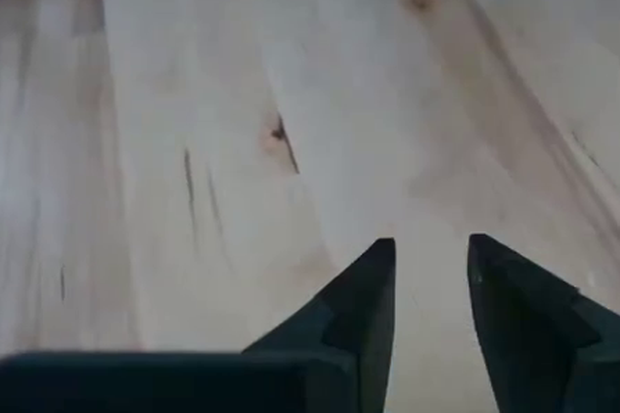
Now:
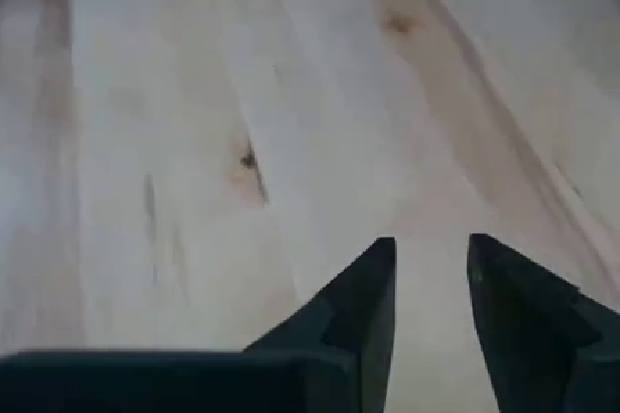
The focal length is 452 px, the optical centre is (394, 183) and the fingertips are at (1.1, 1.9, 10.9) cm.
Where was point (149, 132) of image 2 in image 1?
[184, 108]
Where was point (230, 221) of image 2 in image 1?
[266, 191]
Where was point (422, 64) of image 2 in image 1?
[442, 41]
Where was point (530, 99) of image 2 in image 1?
[546, 70]
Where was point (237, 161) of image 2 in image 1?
[269, 133]
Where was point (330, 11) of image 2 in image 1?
out of view
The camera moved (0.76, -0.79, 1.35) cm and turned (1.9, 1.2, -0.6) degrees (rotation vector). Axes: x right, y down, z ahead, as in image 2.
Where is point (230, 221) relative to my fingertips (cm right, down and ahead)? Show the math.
Same point in image 1: (266, 191)
Lens distortion: small
Corrected for the turn = (266, 191) rotated by (-1.9, -1.2, 0.6) degrees = (255, 205)
Parallax in x = 255 − 230 = 25 px
Pixels from centre = 255 − 394 = -139 px
Depth = (focal length × move right − pixels from centre × move ahead) / parallax = (452 × 0.76 − (-139) × 1.35) / 25 = (343.52 − (-187.65)) / 25 = 531.17 / 25 = 21.2 cm
Right of the camera = (x − centre x) × depth / focal length = (230 − 394) × 21.2 / 452 = -7.7 cm
Down from the camera = (y − centre y) × depth / focal length = (221 − 183) × 21.2 / 452 = 1.8 cm
From the fingertips = (right, down, depth) − fingertips = (-7.7, 1.8, 21.2) − (1.1, 1.9, 10.9) = (-8.8, -0.1, 10.3) cm
Is that point where the fingertips would close? no
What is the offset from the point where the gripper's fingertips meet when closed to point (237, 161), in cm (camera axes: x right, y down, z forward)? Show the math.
Same point in image 1: (269, 133)
Lens distortion: small
Corrected for the turn = (269, 133) rotated by (-1.9, -1.2, 0.6) degrees = (260, 147)
Parallax in x = 260 − 237 = 23 px
Pixels from centre = 260 − 394 = -134 px
Depth = (focal length × move right − pixels from centre × move ahead) / parallax = (452 × 0.76 − (-134) × 1.35) / 23 = (343.52 − (-180.9)) / 23 = 524.42 / 23 = 22.8 cm
Right of the camera = (x − centre x) × depth / focal length = (237 − 394) × 22.8 / 452 = -7.9 cm
Down from the camera = (y − centre y) × depth / focal length = (161 − 183) × 22.8 / 452 = -1.1 cm
From the fingertips = (right, down, depth) − fingertips = (-7.9, -1.1, 22.8) − (1.1, 1.9, 10.9) = (-9.0, -3.0, 11.9) cm
Is that point where the fingertips would close? no
